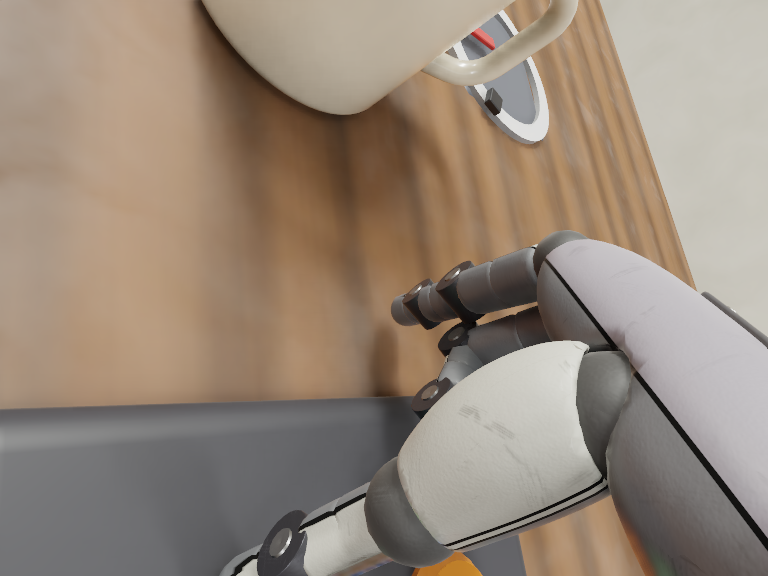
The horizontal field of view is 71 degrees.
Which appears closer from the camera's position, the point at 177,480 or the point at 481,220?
the point at 177,480

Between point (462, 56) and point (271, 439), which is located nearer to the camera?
point (271, 439)

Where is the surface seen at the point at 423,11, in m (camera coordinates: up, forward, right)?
(0.085, 0.163, 0.012)

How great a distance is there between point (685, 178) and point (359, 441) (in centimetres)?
366.2

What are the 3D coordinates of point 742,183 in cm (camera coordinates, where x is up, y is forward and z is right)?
(59.3, 303.1, 203.4)

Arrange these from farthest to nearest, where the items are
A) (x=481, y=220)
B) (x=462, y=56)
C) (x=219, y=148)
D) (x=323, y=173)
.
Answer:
(x=462, y=56) → (x=481, y=220) → (x=323, y=173) → (x=219, y=148)

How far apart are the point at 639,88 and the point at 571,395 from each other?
13.237 ft

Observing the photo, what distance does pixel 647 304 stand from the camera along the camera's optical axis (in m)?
0.082

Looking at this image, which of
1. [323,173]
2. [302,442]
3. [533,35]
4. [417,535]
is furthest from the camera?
[533,35]

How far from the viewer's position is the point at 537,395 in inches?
3.02

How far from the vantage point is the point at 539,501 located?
7.7 cm

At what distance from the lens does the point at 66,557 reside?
101mm

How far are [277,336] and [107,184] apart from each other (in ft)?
0.203

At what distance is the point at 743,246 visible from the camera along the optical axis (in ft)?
9.811

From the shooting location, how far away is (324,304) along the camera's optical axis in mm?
179

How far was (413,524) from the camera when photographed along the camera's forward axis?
0.287ft

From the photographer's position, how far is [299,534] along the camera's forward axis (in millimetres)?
104

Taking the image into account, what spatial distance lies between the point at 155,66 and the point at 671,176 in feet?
12.130

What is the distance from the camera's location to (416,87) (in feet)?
0.887

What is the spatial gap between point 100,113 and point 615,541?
0.946ft

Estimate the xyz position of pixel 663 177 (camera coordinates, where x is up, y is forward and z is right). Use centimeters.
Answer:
(69.0, 333.6, 174.5)

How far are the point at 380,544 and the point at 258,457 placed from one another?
5.3cm
